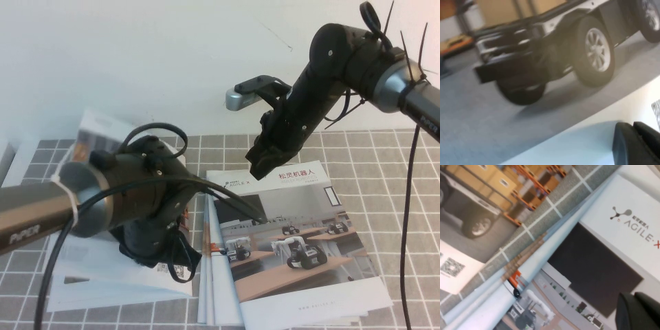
**Question:** Verify: pixel (613, 145) has smaller depth from the camera than pixel (657, 138). Return JSON.
**Answer:** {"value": false}

**Question:** the depth at pixel (630, 158) in cm? Return JSON.
**Answer:** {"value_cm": 7}

**Question:** Depth to pixel (624, 145), please. I need it in cm. Return JSON.
**Answer:** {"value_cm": 9}

**Question:** What distance separates pixel (623, 132) from the camera in cm? Return JSON.
**Answer:** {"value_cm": 10}

**Question:** need distance pixel (630, 158) to pixel (613, 145)
I need it in cm. Return JSON.
**Answer:** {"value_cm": 4}

